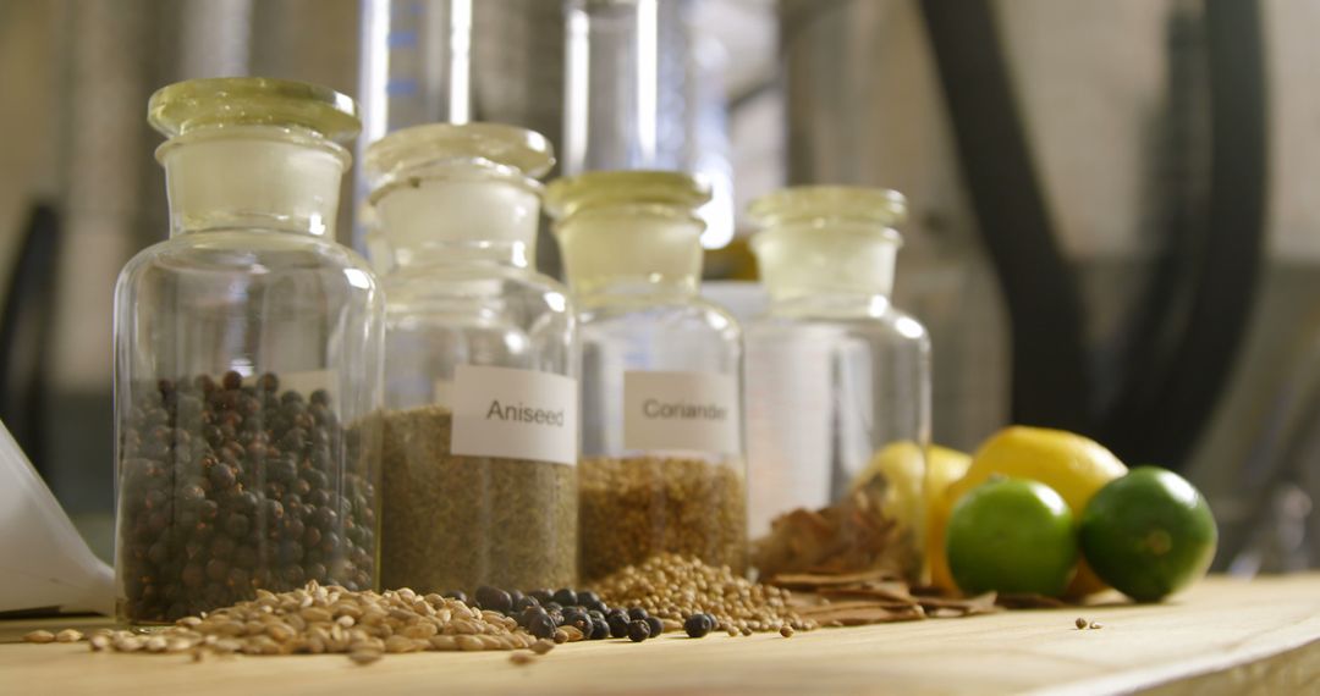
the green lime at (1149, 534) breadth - 0.057 m
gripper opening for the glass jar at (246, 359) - 0.094 m
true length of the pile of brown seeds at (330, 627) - 0.132 m
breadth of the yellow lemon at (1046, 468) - 0.054 m
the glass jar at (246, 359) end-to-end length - 0.184 m
